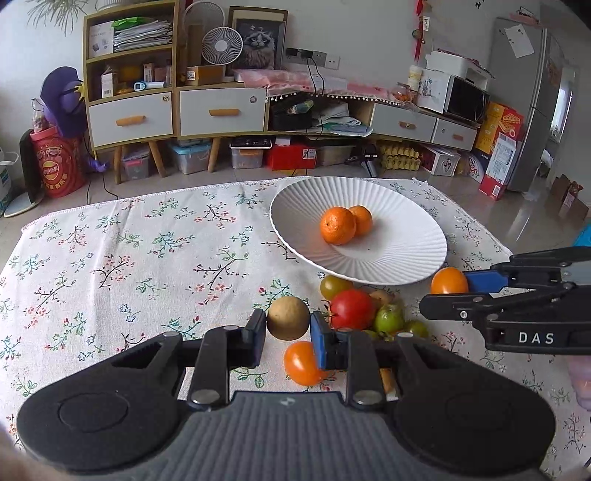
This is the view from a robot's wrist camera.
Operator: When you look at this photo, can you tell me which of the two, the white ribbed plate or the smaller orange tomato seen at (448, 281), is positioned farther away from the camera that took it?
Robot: The white ribbed plate.
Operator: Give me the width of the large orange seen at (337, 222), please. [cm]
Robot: 4.0cm.
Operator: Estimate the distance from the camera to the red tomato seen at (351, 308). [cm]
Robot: 21.9cm.
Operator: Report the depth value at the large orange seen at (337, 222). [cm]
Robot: 29.6cm.
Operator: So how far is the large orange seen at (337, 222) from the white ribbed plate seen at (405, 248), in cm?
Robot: 9.2cm.
